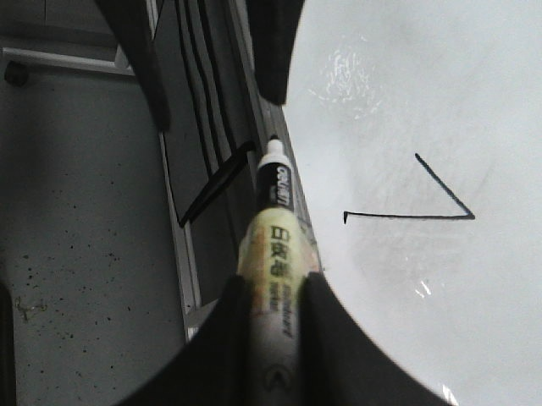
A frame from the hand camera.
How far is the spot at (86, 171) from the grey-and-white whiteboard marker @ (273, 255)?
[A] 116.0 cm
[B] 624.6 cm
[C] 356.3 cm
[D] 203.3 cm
[A] 116.0 cm
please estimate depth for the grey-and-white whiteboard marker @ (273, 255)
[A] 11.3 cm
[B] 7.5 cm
[A] 11.3 cm
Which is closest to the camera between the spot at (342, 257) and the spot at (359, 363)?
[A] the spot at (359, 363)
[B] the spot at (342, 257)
[A] the spot at (359, 363)
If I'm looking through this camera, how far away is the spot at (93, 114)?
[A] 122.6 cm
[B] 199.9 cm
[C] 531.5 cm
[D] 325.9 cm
[A] 122.6 cm
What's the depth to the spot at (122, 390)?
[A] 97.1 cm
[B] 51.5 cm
[A] 97.1 cm
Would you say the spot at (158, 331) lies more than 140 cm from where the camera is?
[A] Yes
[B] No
[B] No
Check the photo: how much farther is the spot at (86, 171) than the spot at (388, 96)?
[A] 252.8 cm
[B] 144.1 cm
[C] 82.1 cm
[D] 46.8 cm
[C] 82.1 cm
